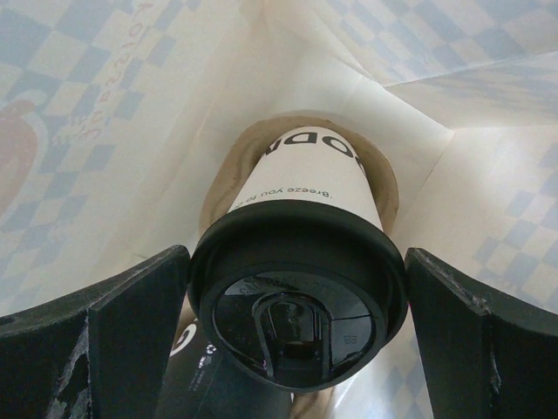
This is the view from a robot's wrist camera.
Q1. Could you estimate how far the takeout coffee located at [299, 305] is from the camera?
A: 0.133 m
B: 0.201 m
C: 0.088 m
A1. A

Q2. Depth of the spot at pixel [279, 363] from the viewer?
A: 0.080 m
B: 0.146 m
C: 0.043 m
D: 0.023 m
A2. B

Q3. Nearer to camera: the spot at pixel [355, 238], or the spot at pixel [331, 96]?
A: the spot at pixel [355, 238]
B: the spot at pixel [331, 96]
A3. A

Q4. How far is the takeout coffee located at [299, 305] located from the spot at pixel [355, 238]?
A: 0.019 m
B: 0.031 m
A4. B

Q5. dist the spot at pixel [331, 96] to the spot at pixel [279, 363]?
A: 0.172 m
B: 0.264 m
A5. A

